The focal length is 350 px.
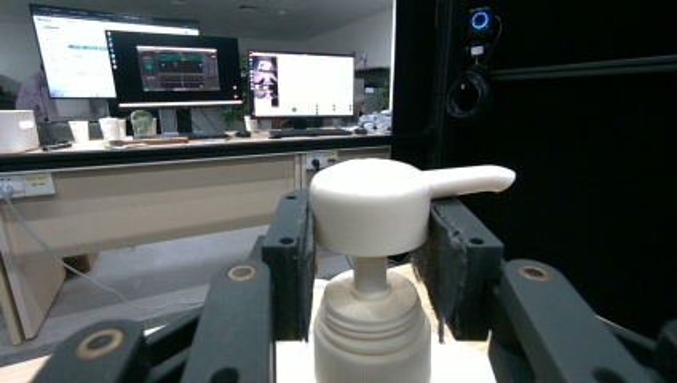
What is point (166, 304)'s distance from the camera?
1705 millimetres

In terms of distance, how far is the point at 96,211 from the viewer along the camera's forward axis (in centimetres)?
144.2

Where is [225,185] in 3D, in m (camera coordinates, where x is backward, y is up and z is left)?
(-1.660, 0.030, 0.540)

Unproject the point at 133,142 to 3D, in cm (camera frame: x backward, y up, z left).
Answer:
(-149.2, 21.4, 88.9)

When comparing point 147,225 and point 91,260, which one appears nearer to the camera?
point 147,225

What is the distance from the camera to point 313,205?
0.306 feet

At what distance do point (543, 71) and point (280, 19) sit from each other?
17.895 feet

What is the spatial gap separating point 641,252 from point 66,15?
4.92 meters

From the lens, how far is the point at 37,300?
149.5 centimetres

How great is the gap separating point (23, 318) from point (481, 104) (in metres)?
1.97

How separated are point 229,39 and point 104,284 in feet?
4.88

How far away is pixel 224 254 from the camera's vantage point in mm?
2250

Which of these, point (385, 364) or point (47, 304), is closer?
point (385, 364)

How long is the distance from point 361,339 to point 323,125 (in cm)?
202.6

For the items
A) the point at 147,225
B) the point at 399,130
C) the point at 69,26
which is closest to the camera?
the point at 399,130

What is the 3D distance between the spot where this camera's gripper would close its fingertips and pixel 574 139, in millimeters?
1188

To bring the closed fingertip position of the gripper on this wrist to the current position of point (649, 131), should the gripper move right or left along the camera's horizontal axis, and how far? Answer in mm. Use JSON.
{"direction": "right", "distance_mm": 799}

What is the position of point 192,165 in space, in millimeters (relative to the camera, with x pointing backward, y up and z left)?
(-1568, 123, 663)

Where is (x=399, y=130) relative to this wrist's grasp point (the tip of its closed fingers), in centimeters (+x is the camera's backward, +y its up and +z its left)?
(-130.0, 26.1, -24.0)

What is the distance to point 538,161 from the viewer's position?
1156 millimetres

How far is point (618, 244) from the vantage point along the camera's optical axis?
0.99 metres

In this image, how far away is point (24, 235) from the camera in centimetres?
133.3

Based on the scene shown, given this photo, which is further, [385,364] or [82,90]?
[82,90]

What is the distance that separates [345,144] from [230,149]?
0.43 m

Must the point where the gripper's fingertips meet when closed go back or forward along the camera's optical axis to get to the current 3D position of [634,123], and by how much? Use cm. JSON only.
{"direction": "forward", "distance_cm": 80.6}

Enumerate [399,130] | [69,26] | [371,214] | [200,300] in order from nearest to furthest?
[371,214] → [399,130] → [200,300] → [69,26]

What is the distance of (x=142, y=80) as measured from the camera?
1723 millimetres
